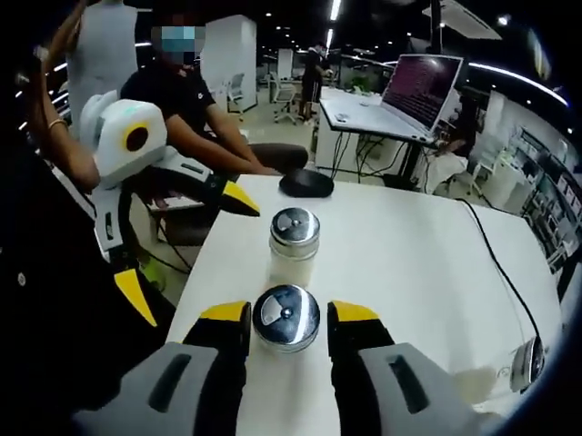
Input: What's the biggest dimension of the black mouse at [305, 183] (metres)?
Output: Roughly 0.102 metres at its longest.
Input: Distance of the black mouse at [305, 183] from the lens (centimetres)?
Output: The depth is 34.4 centimetres.
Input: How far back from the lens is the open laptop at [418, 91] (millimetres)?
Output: The open laptop at [418, 91] sits about 348 millimetres away.
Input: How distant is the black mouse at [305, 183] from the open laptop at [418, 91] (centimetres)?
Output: Roughly 43.8 centimetres.
